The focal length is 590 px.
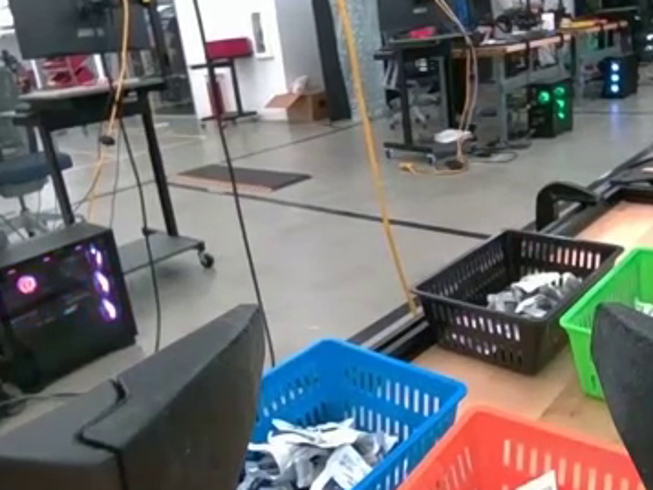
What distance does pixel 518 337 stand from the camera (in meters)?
0.394

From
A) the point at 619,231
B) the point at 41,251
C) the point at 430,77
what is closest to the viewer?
the point at 619,231

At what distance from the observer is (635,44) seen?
4.454 m

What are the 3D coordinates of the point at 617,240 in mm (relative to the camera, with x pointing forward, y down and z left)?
(600, -5, -306)

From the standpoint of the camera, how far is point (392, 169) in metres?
3.767

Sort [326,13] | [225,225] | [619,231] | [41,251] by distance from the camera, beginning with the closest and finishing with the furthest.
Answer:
[619,231] < [41,251] < [225,225] < [326,13]

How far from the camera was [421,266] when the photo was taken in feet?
7.803

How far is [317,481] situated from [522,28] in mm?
4182

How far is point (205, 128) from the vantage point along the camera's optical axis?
5443 mm

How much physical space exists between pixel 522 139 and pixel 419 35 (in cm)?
99.3

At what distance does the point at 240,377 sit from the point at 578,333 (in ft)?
1.018

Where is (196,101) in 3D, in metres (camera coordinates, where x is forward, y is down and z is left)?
(5.305, -1.278, 1.143)

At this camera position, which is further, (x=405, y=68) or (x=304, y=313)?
(x=405, y=68)

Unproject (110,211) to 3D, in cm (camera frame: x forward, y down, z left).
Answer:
(334.0, -18.9, 117.8)

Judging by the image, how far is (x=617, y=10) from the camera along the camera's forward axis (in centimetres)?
437.4

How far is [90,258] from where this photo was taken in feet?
6.930

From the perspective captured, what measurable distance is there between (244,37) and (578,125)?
2965 mm

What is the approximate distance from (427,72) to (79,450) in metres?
4.200

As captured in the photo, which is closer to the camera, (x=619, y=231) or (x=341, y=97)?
(x=619, y=231)

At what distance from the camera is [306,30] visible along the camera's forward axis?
524.7 centimetres

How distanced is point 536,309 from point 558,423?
0.121 metres

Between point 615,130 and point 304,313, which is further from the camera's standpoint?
point 615,130

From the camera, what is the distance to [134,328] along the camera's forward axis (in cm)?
223.4
